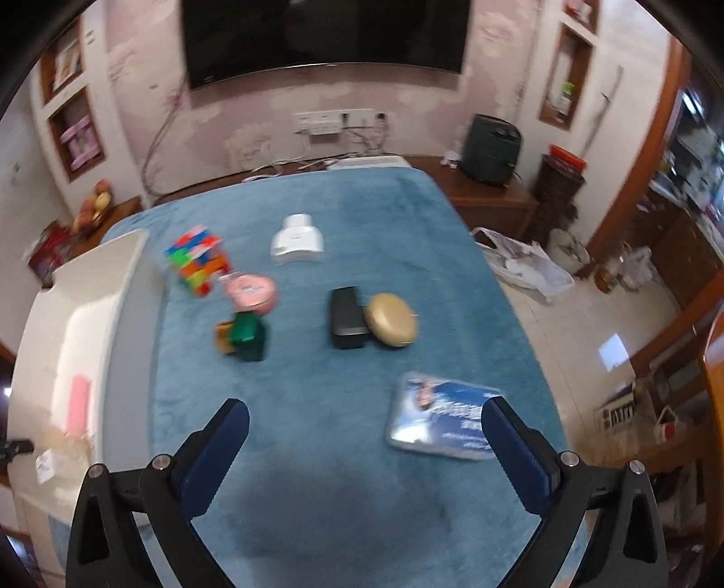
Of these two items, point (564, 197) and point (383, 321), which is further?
point (564, 197)

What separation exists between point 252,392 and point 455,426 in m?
0.176

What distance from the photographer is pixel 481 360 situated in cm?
25.7

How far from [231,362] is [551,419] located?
32.3 cm

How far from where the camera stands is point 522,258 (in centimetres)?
116.8

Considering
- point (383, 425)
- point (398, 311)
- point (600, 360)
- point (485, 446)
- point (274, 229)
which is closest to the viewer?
point (485, 446)

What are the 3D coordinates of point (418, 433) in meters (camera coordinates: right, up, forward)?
(0.038, -0.082, 0.189)

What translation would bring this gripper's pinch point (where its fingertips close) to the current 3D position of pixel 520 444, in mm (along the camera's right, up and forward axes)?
(47, -2, -58)

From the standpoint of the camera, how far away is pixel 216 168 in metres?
0.979

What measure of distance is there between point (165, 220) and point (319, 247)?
0.321m

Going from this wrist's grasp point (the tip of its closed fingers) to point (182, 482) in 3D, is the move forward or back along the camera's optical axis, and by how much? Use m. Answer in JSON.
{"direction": "back", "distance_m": 0.076}

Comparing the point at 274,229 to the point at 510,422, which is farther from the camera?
the point at 274,229

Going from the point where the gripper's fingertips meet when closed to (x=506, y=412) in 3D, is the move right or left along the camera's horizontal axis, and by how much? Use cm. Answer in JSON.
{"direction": "right", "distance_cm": 4.8}

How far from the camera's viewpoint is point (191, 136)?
80.5 centimetres

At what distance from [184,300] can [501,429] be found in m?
0.340

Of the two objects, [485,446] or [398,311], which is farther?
[398,311]

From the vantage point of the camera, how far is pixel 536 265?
44.02 inches

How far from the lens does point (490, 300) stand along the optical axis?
298 mm

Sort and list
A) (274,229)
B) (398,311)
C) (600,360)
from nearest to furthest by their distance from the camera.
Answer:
(398,311), (274,229), (600,360)

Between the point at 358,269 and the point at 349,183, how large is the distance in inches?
7.78

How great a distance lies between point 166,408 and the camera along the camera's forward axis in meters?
0.215

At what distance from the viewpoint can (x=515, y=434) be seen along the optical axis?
0.075 m

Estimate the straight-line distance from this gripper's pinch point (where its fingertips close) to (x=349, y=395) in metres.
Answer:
0.113

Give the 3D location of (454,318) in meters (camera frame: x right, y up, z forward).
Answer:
(0.093, 0.002, 0.284)

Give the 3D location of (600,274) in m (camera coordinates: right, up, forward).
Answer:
(1.407, 0.272, 1.220)

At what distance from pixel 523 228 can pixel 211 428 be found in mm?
1429

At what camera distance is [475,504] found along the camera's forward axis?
0.183 m
